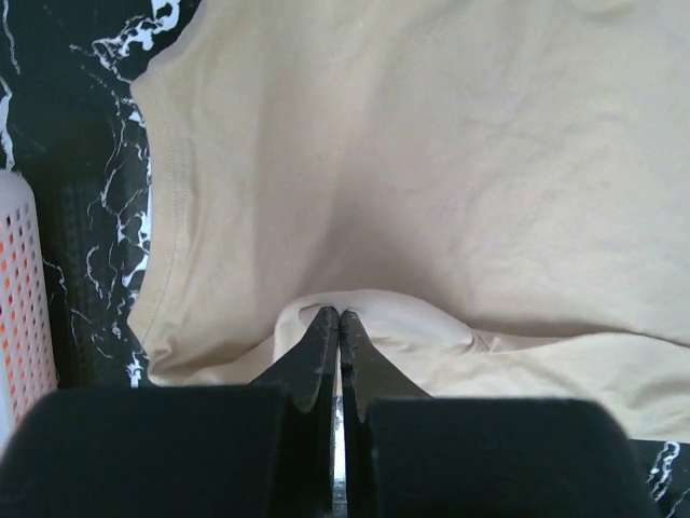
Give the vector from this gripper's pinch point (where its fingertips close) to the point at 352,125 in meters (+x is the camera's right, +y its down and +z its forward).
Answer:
(0.005, -0.108, 0.122)

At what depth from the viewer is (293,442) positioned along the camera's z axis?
0.156ft

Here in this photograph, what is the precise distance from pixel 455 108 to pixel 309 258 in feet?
0.46

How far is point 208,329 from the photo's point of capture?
322mm

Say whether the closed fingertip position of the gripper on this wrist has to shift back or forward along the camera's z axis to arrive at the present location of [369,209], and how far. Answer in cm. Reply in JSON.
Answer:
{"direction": "forward", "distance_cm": 14.6}

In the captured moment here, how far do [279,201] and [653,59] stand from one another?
0.26 metres

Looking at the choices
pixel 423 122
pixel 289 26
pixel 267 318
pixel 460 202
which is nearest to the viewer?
pixel 289 26

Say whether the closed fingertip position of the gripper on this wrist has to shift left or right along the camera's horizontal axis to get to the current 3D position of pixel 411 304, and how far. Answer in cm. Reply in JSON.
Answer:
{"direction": "right", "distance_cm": 4.8}

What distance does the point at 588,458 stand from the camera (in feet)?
0.10

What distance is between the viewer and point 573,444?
3.1 cm

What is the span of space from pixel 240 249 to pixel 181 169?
66 millimetres

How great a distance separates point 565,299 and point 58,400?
0.36 m

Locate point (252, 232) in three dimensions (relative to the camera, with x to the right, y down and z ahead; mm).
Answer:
(-66, -21, 295)

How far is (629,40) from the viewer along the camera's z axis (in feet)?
0.87

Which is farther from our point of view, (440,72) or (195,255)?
(195,255)

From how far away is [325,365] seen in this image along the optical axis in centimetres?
9.1

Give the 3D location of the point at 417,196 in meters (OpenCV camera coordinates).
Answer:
(0.050, -0.046, 0.293)

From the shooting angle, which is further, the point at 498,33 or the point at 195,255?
the point at 195,255

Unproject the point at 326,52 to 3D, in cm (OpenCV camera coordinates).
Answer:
(-1.2, -12.8, 25.4)

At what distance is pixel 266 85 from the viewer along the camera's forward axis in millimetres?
259

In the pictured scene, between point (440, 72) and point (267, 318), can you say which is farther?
point (267, 318)

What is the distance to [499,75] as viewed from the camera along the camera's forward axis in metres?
0.27

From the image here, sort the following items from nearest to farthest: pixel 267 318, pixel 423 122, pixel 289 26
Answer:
pixel 289 26 < pixel 423 122 < pixel 267 318

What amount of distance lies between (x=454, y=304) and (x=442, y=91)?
15.7 centimetres

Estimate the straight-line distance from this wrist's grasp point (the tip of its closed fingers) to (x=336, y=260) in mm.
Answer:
161

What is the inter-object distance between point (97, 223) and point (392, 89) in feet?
0.71

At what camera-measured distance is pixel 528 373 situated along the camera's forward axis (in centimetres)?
35.1
